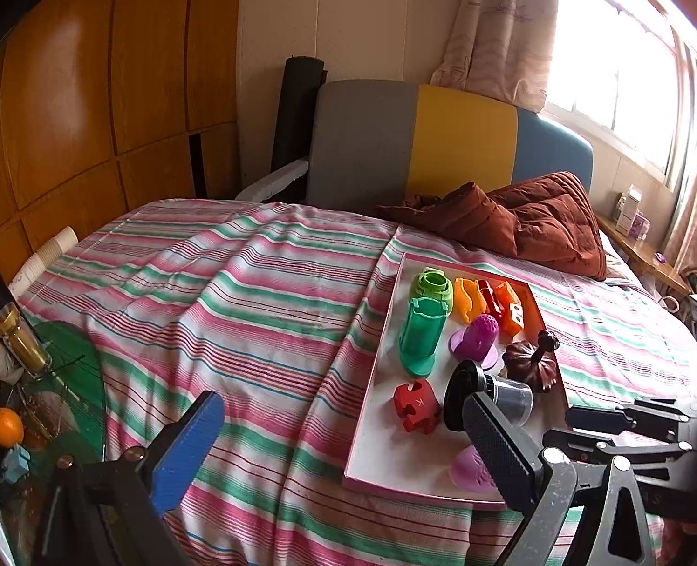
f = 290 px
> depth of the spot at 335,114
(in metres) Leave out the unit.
0.952
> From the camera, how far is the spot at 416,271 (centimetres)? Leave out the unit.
38.2
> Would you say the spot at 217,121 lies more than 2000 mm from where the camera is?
No
